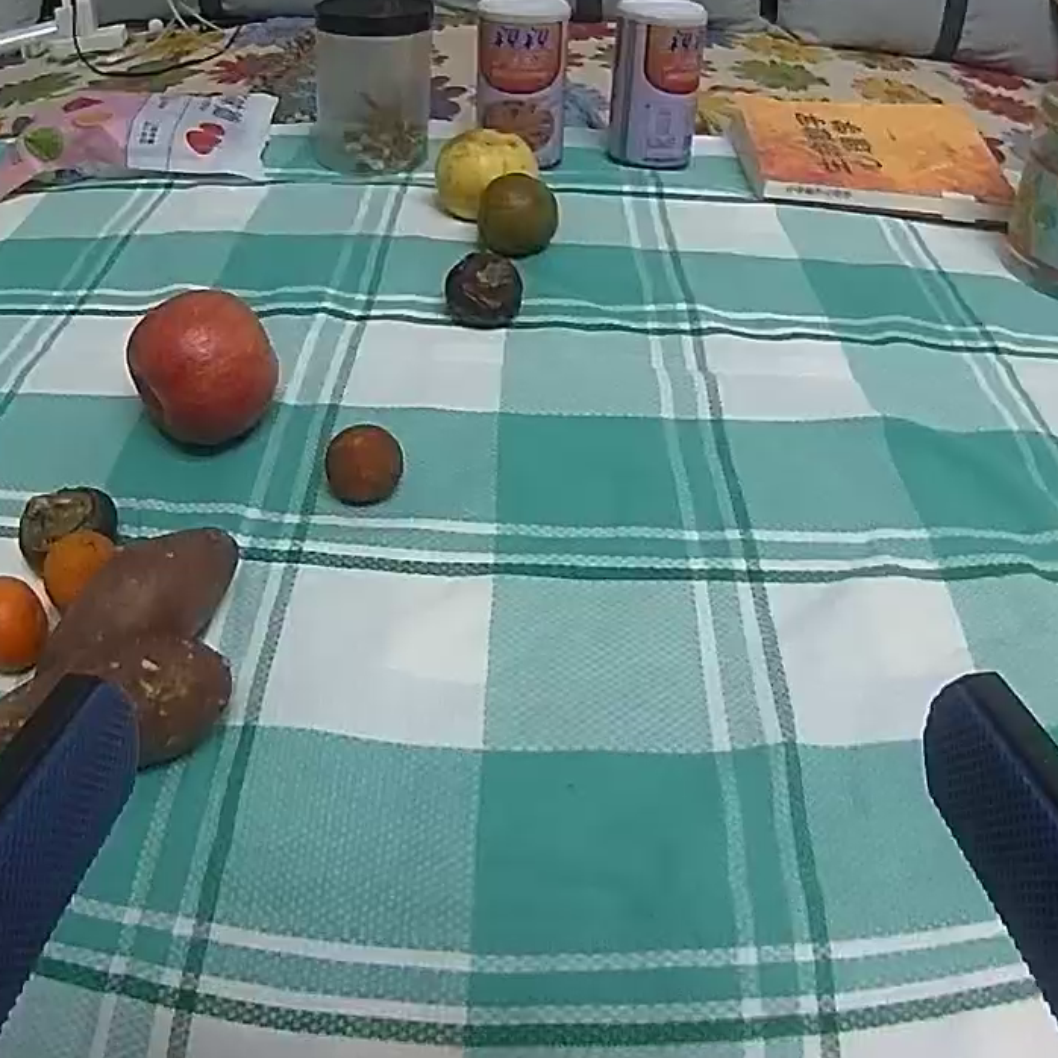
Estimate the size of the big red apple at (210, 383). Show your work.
True span ~ 6.5 cm
Endpoints: (177, 296), (233, 440)
Apparent span = sqrt((233 - 177)**2 + (440 - 296)**2) = 155 px
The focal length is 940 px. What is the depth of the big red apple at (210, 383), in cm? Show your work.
Depth = focal length * true span / apparent span = 940 * 6.5 / 155 = 39.4 cm
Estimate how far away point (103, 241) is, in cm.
55.6
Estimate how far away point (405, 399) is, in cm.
42.8
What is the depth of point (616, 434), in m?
0.411
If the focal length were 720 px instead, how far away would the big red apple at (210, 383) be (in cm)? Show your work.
Depth = focal length * true span / apparent span = 720 * 6.5 / 155 = 30.2 cm
